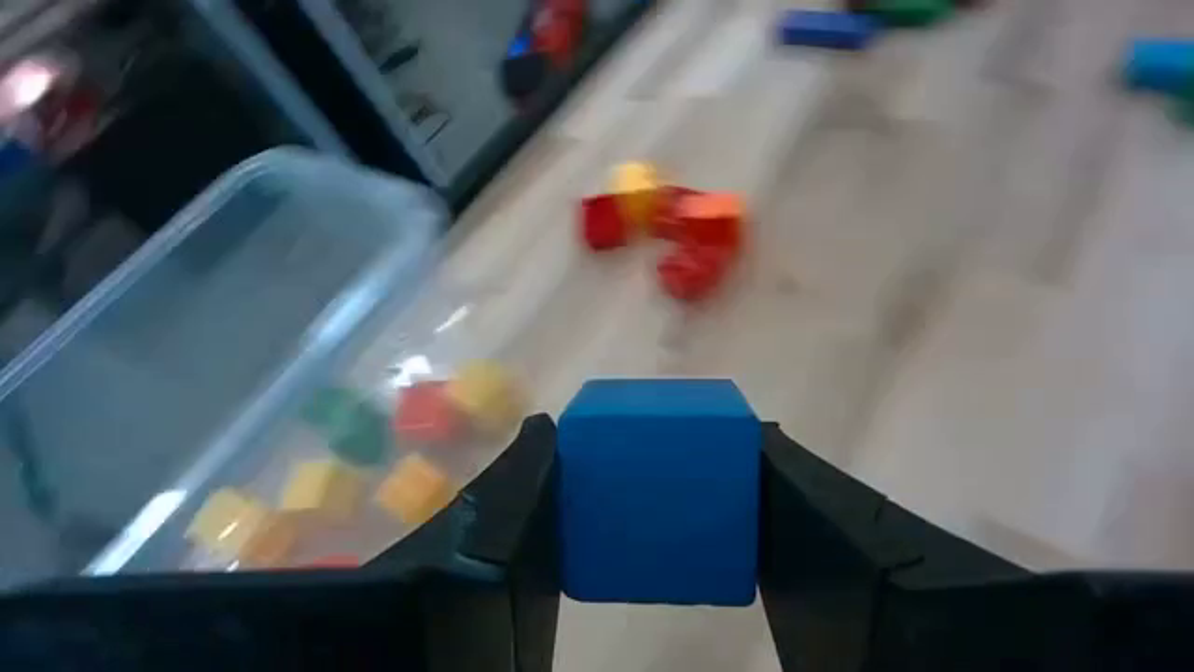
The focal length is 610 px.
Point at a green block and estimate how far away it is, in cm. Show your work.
Location: (346, 419)
Edges: (330, 449), (369, 404)
Size in pixels = sqrt((369 - 330)^2 + (449 - 404)^2) = 60 px
Actual size: about 3.2 cm
Distance = focal length * actual size / size in pixels = 610 * 3.2 / 60 = 32.5 cm
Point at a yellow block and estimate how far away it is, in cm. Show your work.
Location: (416, 491)
Edges: (395, 516), (435, 469)
Size in pixels = sqrt((435 - 395)^2 + (516 - 469)^2) = 62 px
Actual size: about 3.3 cm
Distance = focal length * actual size / size in pixels = 610 * 3.3 / 62 = 32.5 cm
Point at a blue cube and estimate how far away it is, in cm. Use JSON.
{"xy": [661, 437], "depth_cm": 8.8}
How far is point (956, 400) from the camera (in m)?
0.285
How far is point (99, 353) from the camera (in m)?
0.329
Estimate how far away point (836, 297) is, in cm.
33.9
